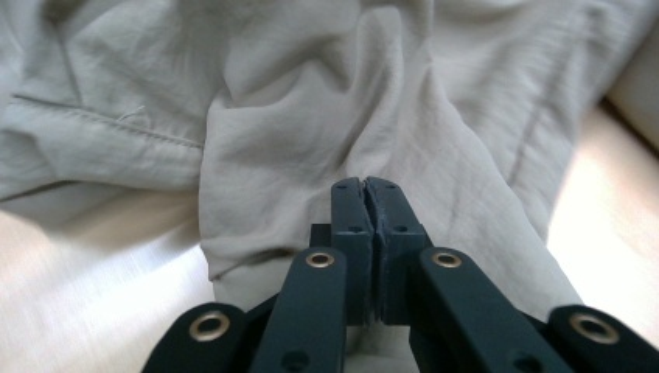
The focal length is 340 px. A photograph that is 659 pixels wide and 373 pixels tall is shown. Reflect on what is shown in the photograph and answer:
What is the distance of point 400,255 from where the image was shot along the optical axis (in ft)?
0.260

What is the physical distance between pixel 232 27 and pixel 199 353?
0.142 m

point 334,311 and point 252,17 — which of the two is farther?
point 252,17

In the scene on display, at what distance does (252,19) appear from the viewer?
15.1 cm

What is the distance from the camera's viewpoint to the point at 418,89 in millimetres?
178

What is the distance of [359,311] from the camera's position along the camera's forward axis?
7.8cm

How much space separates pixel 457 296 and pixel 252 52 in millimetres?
136

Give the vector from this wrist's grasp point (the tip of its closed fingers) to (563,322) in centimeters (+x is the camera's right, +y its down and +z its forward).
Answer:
(3.1, 1.6, -5.6)

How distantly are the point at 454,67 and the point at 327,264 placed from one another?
0.547 feet

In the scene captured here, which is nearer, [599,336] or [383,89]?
[599,336]

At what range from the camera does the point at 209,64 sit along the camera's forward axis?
0.509 ft

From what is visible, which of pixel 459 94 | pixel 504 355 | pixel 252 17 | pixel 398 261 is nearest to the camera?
pixel 504 355

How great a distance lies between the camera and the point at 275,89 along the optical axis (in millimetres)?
160

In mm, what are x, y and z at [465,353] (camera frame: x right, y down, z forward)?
(21, 26, 52)

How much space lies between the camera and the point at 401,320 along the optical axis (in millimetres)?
80

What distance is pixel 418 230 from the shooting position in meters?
0.080

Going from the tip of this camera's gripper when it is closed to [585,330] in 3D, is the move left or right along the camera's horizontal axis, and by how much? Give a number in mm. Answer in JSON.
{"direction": "right", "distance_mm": 34}

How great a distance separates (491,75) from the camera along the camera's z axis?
0.628 feet

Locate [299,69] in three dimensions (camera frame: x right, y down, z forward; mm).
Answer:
(-15, -57, 163)

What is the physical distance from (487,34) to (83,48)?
0.203 m

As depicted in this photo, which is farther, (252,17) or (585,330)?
(252,17)

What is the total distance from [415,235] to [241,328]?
0.043 meters

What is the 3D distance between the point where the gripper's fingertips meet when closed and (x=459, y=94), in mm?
115

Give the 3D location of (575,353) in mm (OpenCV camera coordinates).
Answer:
(39, 26, 52)

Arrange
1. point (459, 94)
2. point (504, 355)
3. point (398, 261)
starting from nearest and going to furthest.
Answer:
1. point (504, 355)
2. point (398, 261)
3. point (459, 94)

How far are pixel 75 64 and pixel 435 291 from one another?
0.153 meters

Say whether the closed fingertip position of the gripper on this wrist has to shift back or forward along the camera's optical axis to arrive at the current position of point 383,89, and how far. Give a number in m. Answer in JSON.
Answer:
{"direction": "forward", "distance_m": 0.050}
